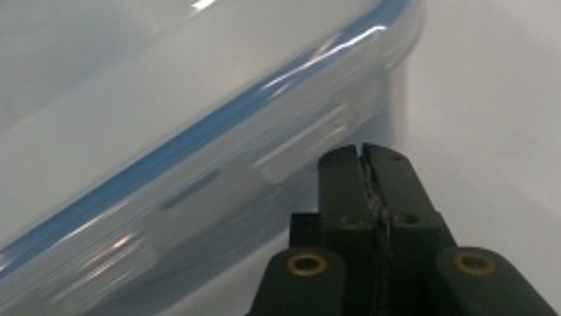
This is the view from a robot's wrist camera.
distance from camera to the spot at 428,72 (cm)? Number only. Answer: 15.8
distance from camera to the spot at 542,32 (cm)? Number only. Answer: 15.3
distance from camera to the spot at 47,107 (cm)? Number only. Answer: 19.3
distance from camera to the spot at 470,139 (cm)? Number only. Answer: 14.4
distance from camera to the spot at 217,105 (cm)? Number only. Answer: 17.1
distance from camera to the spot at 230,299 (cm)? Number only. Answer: 13.9
